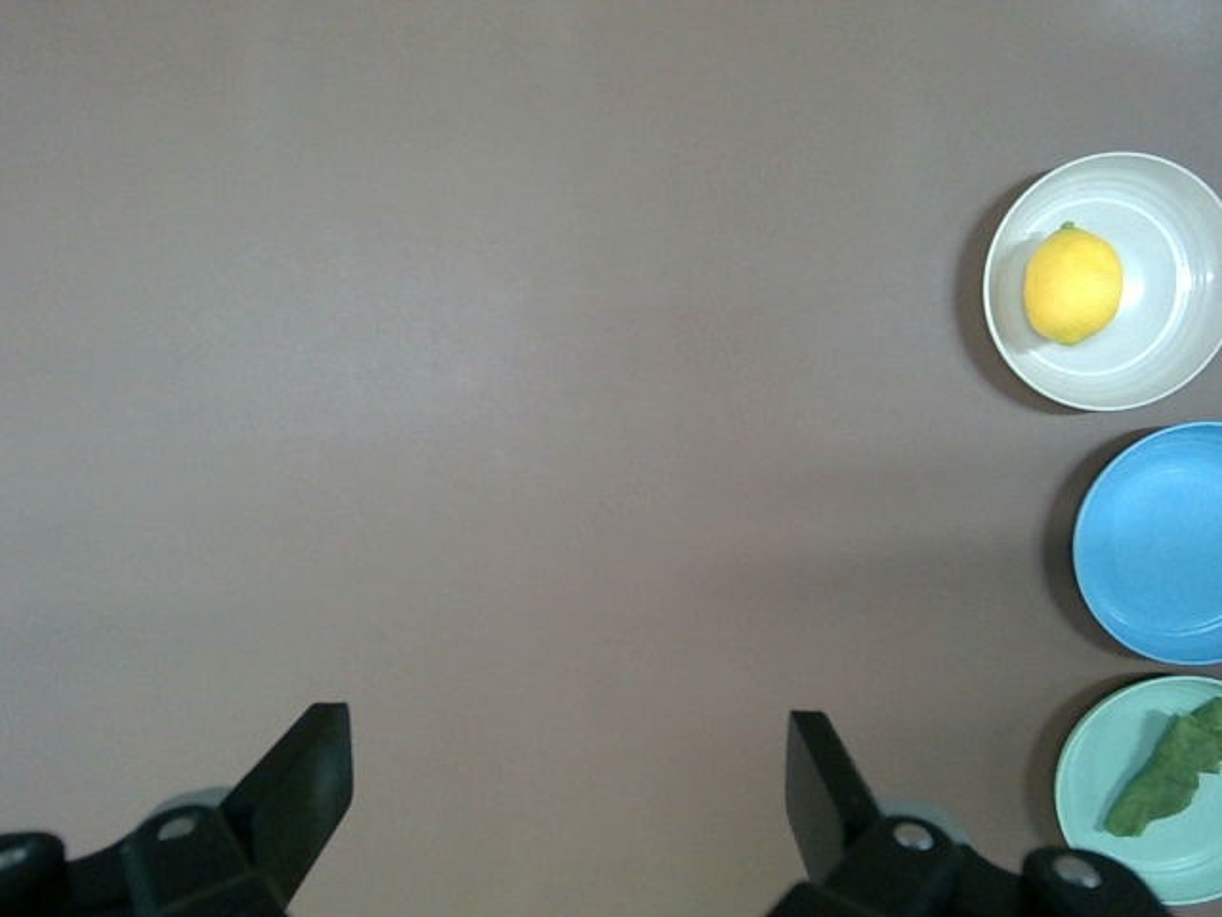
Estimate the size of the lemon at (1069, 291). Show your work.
Physical size ≈ 7.7 cm
Edge pixels: (1048, 336), (1097, 237)
Size in pixels = √((1097 - 1048)² + (336 - 237)²) = 110 px
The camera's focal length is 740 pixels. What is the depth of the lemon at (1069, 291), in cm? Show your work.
Distance from the camera = focal length × physical size / size in pixels = 740 × 7.7 / 110 = 51.8 cm
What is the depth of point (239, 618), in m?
0.638
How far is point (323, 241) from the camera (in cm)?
60.7
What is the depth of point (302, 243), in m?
0.607
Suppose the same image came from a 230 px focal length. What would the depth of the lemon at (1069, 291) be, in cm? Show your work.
Distance from the camera = focal length × physical size / size in pixels = 230 × 7.7 / 110 = 16.1 cm
